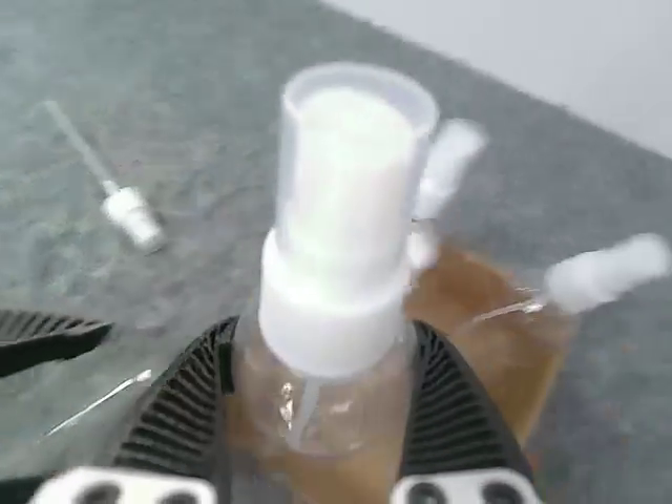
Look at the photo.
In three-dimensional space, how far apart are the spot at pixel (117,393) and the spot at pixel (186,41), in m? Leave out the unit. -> 0.392
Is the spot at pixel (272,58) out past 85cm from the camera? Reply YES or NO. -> NO.
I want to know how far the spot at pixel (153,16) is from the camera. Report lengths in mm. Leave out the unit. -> 540
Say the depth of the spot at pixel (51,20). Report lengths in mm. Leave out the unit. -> 516
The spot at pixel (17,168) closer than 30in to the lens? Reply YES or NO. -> YES.
